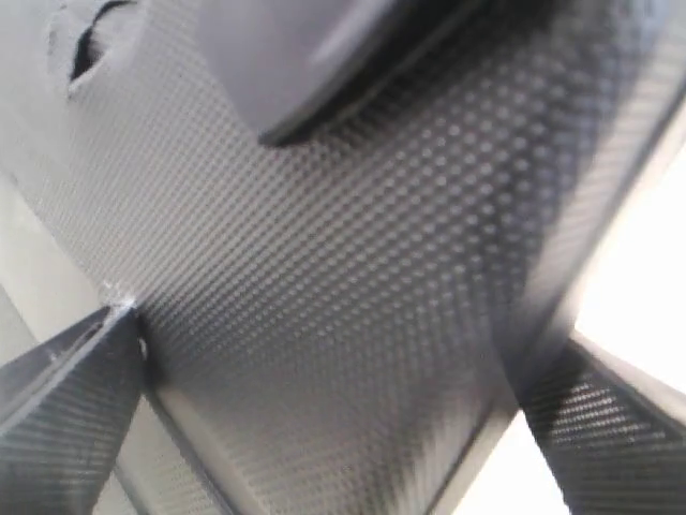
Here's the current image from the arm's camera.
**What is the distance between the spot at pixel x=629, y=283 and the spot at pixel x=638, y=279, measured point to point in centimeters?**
Approx. 0.5 centimeters

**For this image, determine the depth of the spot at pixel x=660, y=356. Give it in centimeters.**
Approx. 22.9 centimeters

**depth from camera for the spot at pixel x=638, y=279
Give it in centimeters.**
Approx. 25.1 centimeters

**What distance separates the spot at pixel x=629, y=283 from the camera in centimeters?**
Approx. 25.1 centimeters

